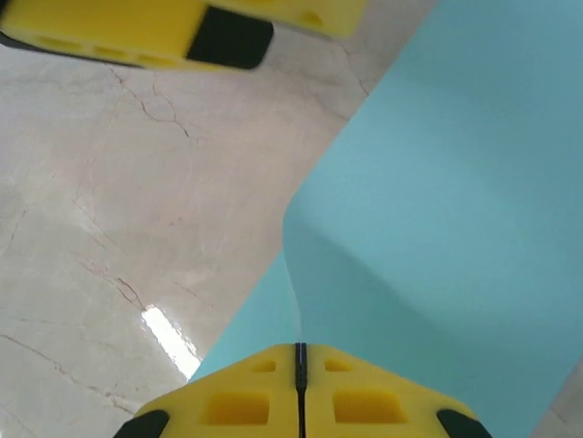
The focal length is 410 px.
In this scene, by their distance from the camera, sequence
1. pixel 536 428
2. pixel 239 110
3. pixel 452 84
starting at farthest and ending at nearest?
pixel 239 110 → pixel 452 84 → pixel 536 428

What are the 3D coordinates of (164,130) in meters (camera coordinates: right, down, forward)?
(-0.056, -0.039, 0.180)

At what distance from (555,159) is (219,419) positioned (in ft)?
0.420

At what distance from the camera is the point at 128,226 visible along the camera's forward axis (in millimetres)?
171

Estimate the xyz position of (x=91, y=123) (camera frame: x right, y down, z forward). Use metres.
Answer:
(-0.095, -0.045, 0.193)

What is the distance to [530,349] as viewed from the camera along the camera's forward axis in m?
0.119

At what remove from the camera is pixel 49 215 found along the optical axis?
184 mm

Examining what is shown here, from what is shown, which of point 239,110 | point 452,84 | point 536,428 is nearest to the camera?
point 536,428

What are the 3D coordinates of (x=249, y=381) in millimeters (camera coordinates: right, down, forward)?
(-7, 29, 72)

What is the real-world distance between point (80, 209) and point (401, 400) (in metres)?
0.163

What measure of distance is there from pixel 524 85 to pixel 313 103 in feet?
0.253

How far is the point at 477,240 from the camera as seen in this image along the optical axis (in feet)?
0.426

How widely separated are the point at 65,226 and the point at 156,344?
0.071 meters

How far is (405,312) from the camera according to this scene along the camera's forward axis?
12.9 centimetres

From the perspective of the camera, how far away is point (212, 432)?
58 mm

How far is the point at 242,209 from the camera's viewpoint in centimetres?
16.0

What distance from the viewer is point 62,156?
0.192 metres

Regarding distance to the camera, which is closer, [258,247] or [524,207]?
[524,207]

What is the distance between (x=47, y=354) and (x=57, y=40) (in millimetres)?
126

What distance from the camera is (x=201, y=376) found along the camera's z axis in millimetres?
146

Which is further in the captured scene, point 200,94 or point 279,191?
point 200,94

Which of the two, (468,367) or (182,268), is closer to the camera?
(468,367)

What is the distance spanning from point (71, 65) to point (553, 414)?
24.9 cm
